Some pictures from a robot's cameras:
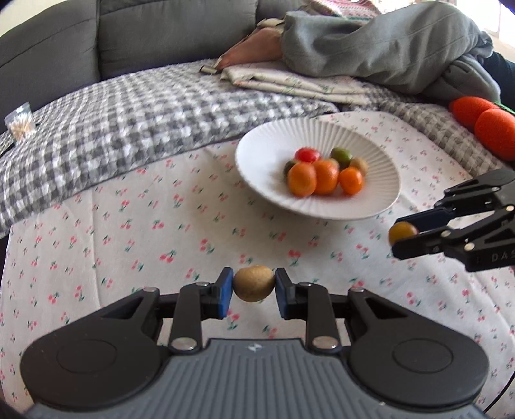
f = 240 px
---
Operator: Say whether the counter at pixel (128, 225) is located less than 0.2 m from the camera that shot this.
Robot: no
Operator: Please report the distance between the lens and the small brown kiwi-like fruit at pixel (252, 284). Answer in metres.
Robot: 0.140 m
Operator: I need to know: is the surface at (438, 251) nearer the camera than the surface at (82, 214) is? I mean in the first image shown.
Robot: yes
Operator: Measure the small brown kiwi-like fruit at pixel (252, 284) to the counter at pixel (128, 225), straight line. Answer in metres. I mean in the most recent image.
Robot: 0.198 m
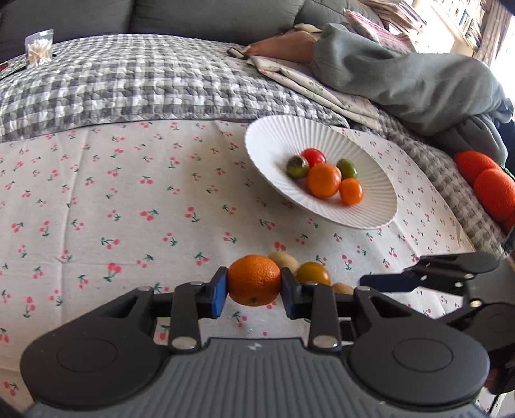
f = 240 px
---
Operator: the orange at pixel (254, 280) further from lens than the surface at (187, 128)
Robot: no
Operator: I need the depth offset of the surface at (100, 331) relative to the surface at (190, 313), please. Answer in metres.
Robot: -0.020 m
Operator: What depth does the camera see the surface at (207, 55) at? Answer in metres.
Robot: 0.436 m
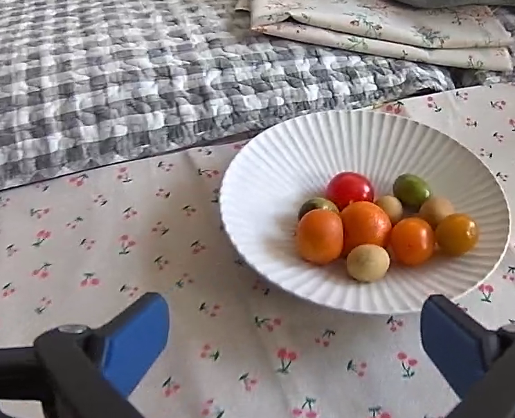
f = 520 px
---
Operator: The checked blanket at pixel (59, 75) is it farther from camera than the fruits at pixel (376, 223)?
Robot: yes
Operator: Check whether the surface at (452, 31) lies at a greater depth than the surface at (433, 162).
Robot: yes
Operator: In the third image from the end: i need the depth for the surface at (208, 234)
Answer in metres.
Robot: 0.257 m
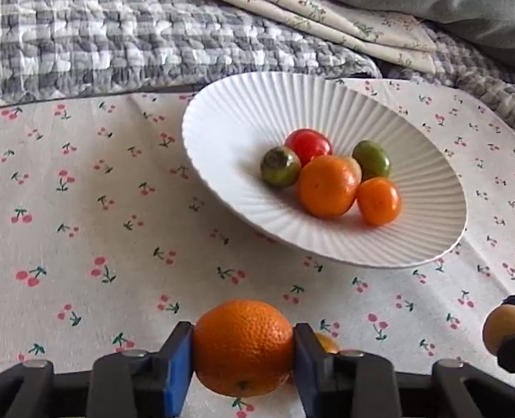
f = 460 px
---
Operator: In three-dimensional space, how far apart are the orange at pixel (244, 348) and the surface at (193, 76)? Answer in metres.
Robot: 0.313 m
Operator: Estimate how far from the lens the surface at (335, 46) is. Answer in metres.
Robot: 0.487 m
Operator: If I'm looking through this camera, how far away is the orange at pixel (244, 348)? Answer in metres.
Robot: 0.134 m
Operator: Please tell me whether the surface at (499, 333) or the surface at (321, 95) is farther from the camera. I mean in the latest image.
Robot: the surface at (321, 95)
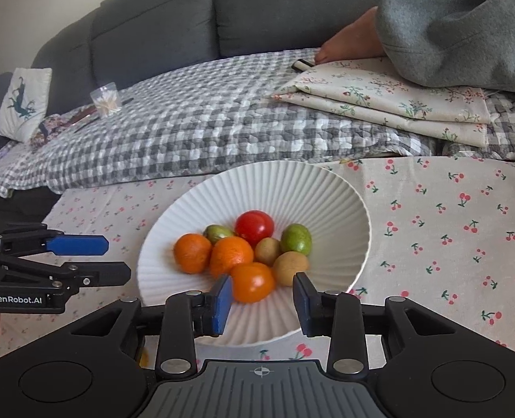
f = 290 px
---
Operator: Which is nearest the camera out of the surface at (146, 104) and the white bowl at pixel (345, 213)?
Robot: the white bowl at pixel (345, 213)
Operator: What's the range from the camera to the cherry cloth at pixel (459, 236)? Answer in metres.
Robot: 0.228 m
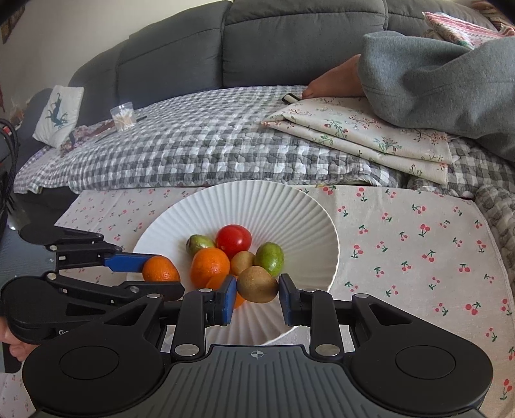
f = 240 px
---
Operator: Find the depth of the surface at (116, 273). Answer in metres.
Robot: 0.280 m
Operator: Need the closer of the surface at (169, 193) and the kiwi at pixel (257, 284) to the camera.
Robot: the kiwi at pixel (257, 284)
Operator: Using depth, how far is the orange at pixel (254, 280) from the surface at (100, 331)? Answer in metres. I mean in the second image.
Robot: 0.091 m
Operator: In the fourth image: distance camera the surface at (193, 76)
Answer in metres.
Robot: 0.396 m
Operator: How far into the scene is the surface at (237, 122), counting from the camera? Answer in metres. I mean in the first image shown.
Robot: 0.379 m
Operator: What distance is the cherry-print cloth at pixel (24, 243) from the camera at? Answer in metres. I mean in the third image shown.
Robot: 0.402 m
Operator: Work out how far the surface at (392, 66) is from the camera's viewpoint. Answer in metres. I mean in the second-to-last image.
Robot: 0.435 m
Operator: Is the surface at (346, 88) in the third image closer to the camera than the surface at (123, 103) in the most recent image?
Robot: yes
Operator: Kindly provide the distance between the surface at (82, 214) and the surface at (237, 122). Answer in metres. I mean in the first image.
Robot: 0.283 m
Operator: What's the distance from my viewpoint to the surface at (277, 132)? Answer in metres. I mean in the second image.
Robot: 0.323 m
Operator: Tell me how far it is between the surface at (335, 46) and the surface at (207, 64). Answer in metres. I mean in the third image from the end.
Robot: 0.166 m
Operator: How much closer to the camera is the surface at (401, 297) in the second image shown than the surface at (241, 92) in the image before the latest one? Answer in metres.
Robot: 0.275 m
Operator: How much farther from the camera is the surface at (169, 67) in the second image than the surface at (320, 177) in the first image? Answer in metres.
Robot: 0.052 m
